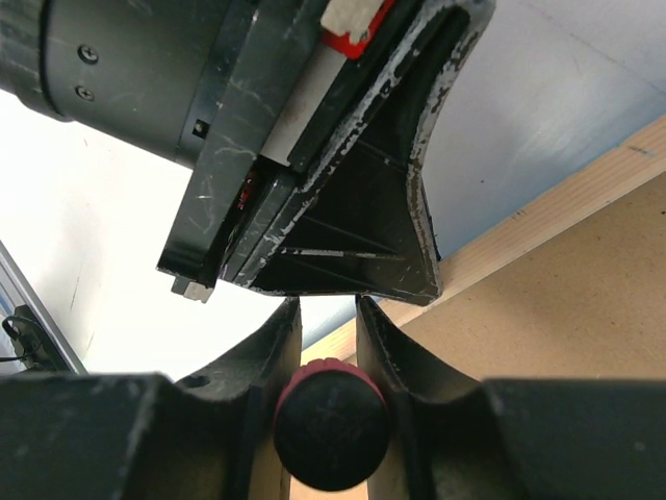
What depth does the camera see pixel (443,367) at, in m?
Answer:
About 0.084 m from the camera.
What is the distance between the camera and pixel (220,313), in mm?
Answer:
Looks like 275 mm.
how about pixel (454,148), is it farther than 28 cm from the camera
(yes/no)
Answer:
no
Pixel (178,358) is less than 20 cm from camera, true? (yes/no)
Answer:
no
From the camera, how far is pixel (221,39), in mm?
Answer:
Pixel (221,39) sits about 75 mm away.
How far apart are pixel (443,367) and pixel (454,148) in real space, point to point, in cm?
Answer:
Best guess: 11.2 cm.
